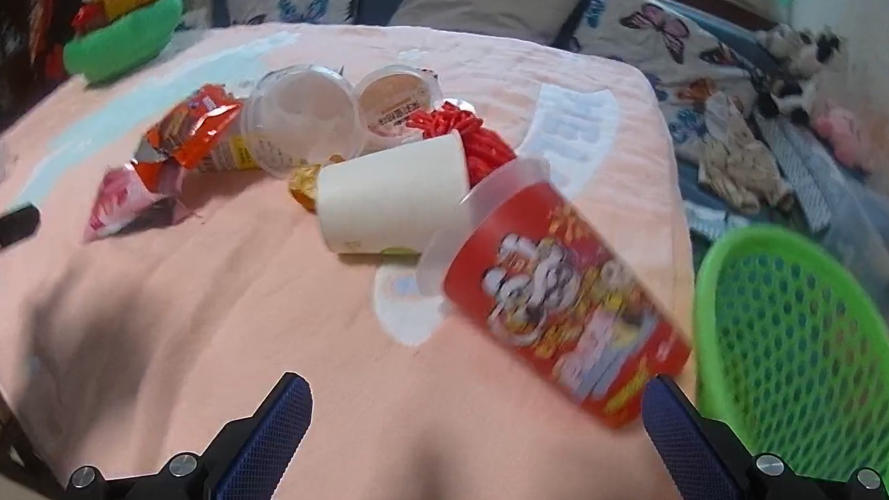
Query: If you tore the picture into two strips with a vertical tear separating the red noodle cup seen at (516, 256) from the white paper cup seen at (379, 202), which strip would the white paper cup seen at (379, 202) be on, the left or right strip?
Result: Left.
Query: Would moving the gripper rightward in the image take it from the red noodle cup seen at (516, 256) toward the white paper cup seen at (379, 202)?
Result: No.
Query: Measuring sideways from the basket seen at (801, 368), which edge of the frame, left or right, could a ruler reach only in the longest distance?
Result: Left.
